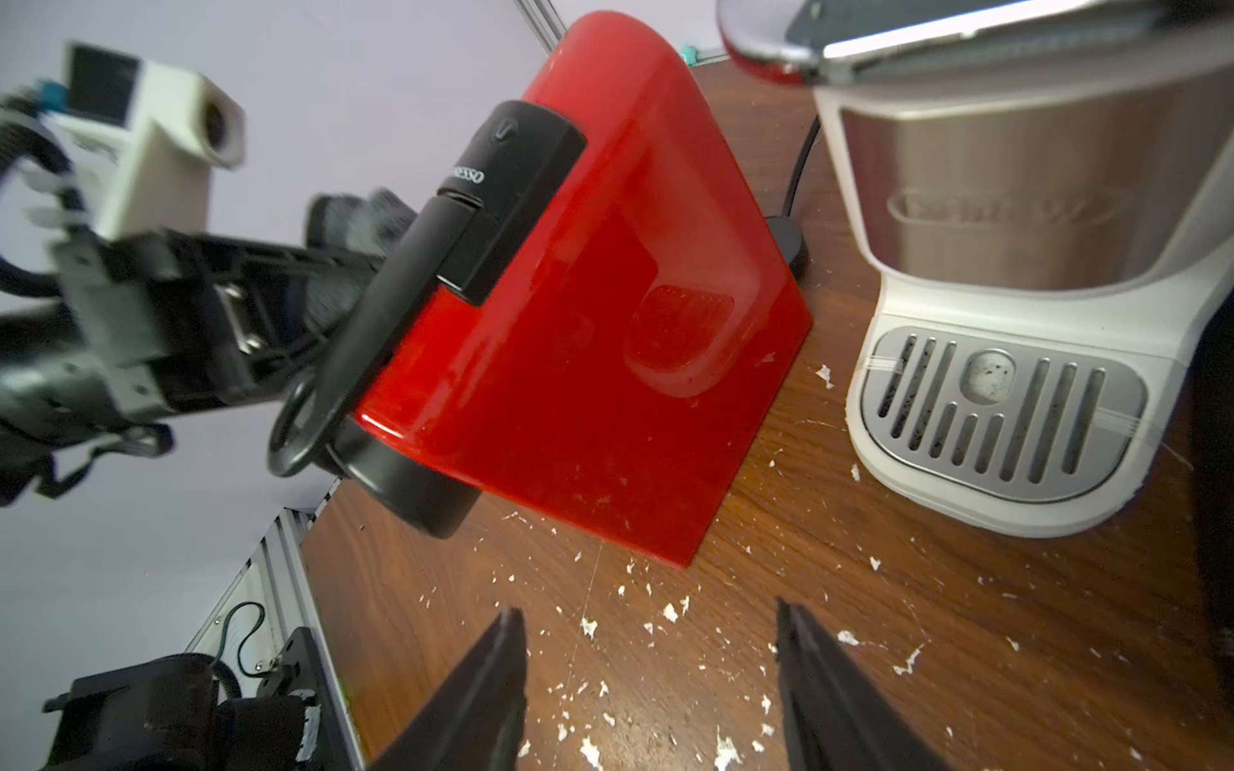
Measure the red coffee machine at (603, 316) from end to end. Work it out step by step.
Physical size: about 20.2 cm
Edge pixels: (449, 534), (726, 145)
Size in the image = sqrt((726 - 449)^2 + (534 - 145)^2) = 478 px
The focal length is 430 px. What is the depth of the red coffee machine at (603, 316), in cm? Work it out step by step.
Depth = focal length * physical size / size in the image = 430 * 20.2 / 478 = 18.2 cm
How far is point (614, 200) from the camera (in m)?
0.172
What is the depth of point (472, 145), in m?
0.166
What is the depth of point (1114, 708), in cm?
16.0
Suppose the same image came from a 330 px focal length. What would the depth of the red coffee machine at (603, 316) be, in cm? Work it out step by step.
Depth = focal length * physical size / size in the image = 330 * 20.2 / 478 = 13.9 cm
